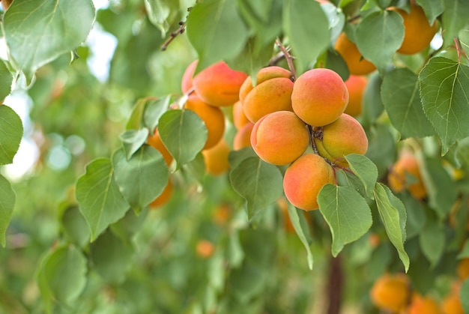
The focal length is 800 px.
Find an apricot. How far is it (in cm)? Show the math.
Location: (319, 97)
Opposite edges: (304, 121), (335, 72)
Span in pixels = sqrt((335 - 304)^2 + (121 - 72)^2) = 58 px
Real span: about 4.5 cm
Distance = focal length * real span / span in pixels = 800 * 4.5 / 58 = 62.1 cm
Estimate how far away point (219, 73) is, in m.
0.745
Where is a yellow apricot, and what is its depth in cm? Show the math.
Location: (279, 137)
Opposite edges: (251, 142), (309, 133)
Span in pixels = sqrt((309 - 251)^2 + (142 - 133)^2) = 59 px
Real span: about 4.6 cm
Distance = focal length * real span / span in pixels = 800 * 4.6 / 59 = 62.4 cm
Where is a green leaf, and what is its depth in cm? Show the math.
Location: (392, 219)
Opposite edges: (380, 183), (407, 269)
Span in pixels = sqrt((407 - 380)^2 + (269 - 183)^2) = 90 px
Real span: about 6.9 cm
Distance = focal length * real span / span in pixels = 800 * 6.9 / 90 = 61.3 cm
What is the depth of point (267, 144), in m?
0.631
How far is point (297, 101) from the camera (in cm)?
63.3
